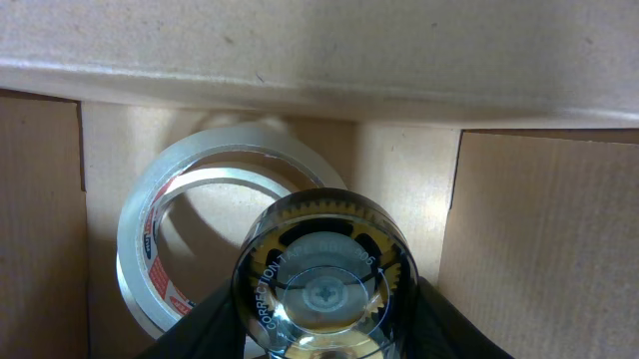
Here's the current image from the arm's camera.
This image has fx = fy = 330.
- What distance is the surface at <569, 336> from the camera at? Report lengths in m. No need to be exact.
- 0.10 m
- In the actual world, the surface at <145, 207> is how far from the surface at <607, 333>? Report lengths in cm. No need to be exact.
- 15 cm
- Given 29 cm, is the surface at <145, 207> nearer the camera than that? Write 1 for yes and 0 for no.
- 1
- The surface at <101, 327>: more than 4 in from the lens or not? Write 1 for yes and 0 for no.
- 1
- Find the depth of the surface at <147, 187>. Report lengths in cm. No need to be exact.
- 12 cm
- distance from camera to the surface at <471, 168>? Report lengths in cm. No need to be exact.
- 15 cm
